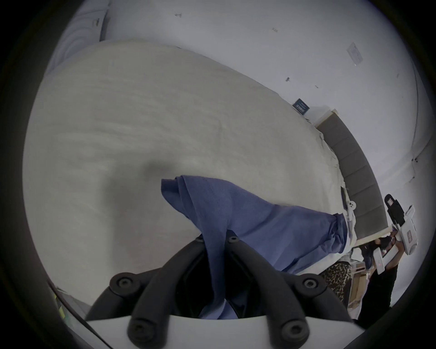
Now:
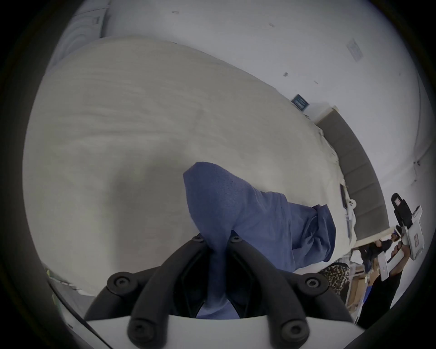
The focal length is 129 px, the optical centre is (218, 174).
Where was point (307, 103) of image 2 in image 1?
[308, 107]
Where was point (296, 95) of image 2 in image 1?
[297, 99]
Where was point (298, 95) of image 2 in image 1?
[299, 100]
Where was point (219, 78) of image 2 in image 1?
[228, 87]
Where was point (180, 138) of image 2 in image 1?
[207, 160]
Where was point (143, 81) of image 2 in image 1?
[157, 92]
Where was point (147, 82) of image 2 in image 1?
[161, 94]
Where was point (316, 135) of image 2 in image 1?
[318, 140]
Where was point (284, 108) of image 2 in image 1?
[286, 113]
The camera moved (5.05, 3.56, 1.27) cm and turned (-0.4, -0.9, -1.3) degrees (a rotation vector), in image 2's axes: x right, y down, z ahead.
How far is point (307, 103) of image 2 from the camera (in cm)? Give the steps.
Match in image 1: (308, 107)
Lens distortion: too large to triangulate
Depth ≈ 92.5 cm
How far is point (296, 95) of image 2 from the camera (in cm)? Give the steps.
Match in image 1: (297, 99)
Lens distortion: too large to triangulate
Depth ≈ 88.8 cm
